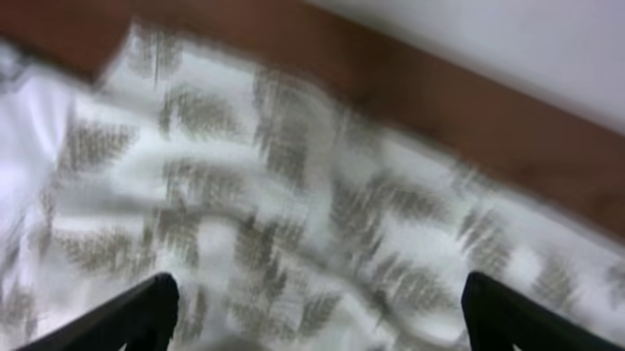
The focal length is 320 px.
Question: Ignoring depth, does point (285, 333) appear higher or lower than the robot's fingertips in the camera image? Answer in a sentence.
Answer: Point (285, 333) is lower in the camera image.

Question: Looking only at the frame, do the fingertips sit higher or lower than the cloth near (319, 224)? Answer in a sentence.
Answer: The fingertips are lower in the frame.

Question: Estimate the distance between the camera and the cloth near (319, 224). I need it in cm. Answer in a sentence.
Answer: The range from the camera to the cloth near (319, 224) is 30cm.

